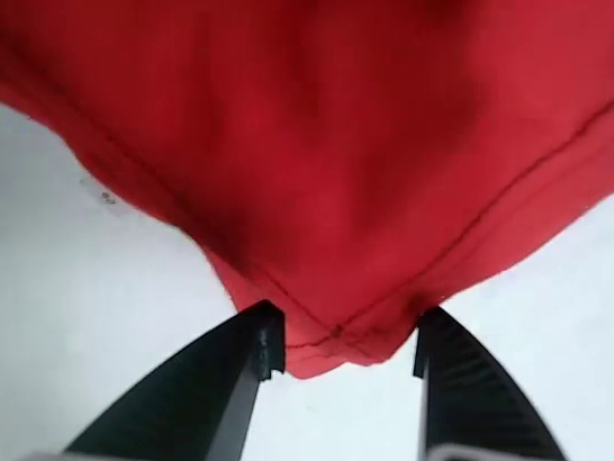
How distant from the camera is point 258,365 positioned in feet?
0.388

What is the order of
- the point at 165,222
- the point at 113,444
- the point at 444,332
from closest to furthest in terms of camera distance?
the point at 113,444 → the point at 444,332 → the point at 165,222

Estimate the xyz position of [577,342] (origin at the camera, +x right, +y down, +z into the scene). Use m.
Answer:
(0.081, 0.033, 0.155)

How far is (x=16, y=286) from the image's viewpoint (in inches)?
6.30

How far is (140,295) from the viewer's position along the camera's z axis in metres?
0.158

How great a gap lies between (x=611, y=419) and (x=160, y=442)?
0.154 metres

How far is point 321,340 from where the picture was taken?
15.2cm

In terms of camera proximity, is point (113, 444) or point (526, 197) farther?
point (526, 197)

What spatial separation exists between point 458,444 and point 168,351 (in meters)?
0.113

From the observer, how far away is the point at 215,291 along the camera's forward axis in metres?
0.155

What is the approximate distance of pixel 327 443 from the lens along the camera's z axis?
185 mm

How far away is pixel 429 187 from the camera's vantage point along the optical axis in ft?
0.432

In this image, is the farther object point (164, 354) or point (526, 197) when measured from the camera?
point (164, 354)

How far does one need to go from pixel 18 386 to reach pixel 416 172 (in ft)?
0.521

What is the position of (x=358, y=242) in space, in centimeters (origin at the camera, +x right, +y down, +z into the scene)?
(1.4, 0.3, 13.8)

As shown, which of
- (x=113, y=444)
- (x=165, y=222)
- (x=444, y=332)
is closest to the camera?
(x=113, y=444)

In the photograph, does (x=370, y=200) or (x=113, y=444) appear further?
(x=370, y=200)

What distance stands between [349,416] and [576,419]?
0.244 ft

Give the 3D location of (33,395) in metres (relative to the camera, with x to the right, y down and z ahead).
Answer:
(-0.100, 0.060, 0.184)

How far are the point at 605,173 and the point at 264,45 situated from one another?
0.089m

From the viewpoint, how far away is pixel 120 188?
0.139 metres

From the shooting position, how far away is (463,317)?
15.3cm

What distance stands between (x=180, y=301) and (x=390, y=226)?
0.069 meters
